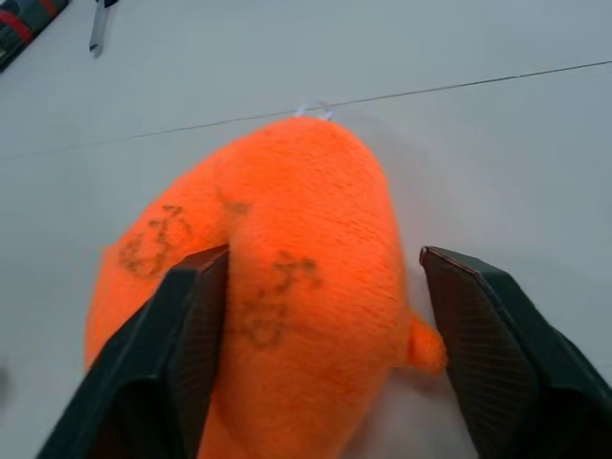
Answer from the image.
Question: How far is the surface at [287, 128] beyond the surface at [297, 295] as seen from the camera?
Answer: The surface at [287, 128] is 0.026 metres farther back.

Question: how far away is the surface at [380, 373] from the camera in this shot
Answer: Maybe 0.077 metres.

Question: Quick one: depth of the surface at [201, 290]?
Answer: Depth: 0.072 metres.

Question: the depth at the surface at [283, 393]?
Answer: Looks like 0.076 metres.

